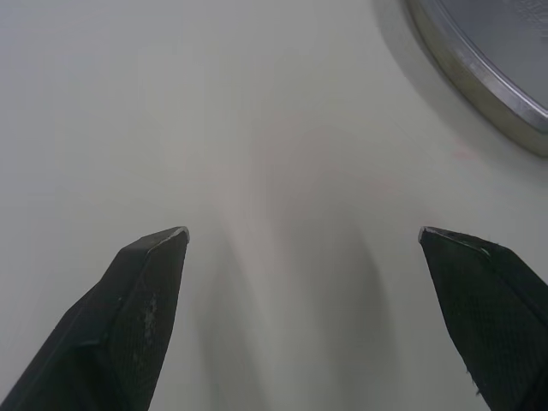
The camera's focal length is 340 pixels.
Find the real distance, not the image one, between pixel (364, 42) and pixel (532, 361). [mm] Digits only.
134
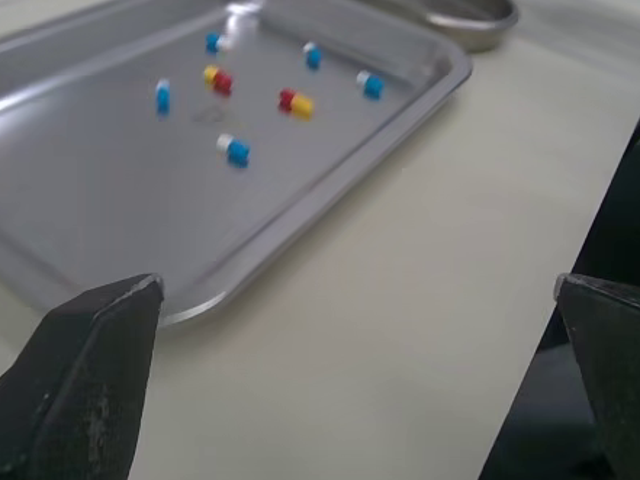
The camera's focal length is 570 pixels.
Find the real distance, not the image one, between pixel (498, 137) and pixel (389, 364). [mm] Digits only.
183
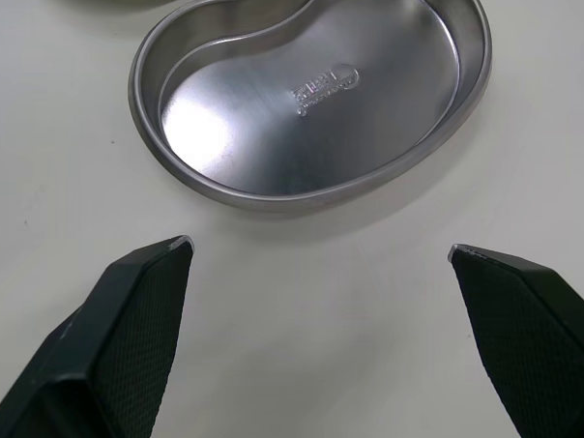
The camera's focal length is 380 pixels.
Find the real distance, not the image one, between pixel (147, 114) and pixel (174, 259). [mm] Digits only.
93
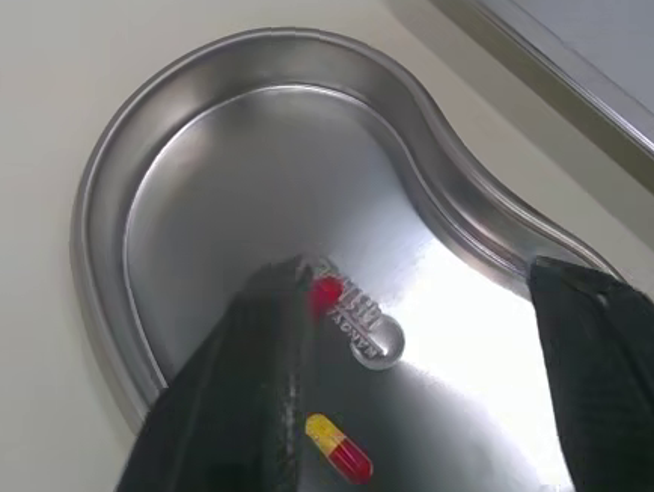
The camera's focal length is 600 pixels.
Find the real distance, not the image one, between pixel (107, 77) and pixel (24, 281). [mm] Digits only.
73
